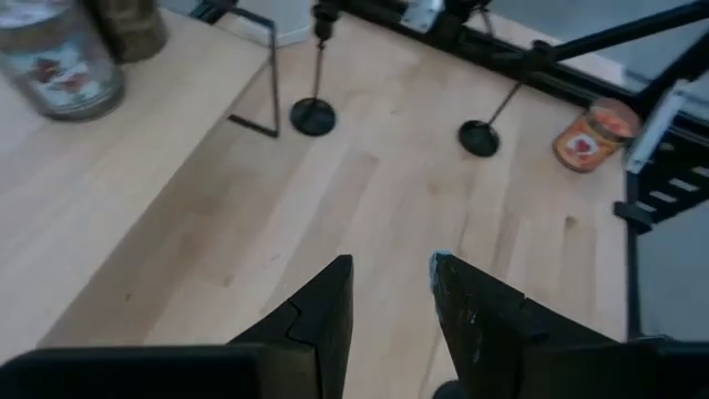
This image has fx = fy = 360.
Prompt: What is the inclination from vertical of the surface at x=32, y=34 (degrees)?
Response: 2°

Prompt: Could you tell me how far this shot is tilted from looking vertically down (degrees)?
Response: 31°

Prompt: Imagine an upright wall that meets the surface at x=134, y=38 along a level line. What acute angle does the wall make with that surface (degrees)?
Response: 0°

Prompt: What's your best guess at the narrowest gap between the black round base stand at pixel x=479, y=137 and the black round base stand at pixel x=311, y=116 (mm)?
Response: 193 mm

